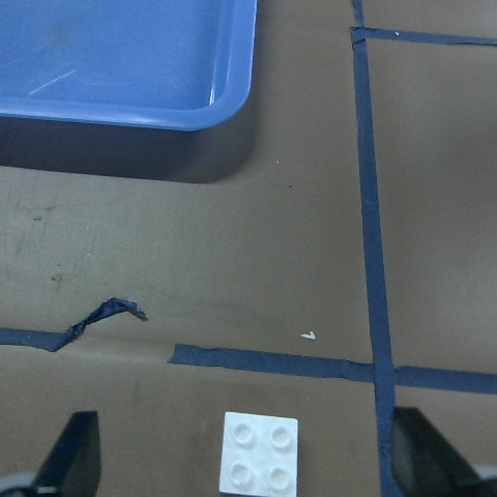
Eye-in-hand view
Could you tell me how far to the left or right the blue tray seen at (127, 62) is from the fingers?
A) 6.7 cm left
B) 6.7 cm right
A)
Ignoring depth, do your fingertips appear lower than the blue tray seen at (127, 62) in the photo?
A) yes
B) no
A)
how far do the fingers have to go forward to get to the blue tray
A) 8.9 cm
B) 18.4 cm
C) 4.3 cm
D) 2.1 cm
B)
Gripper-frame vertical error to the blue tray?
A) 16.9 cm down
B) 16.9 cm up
B)
